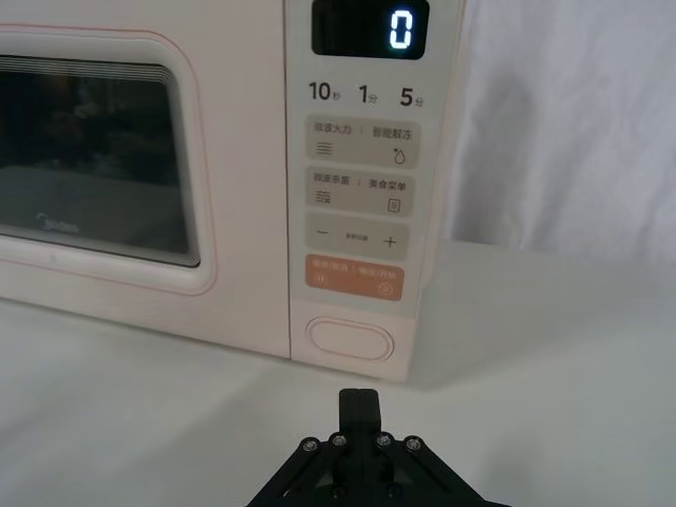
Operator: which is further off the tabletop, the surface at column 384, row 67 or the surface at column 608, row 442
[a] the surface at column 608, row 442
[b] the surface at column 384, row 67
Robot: [b]
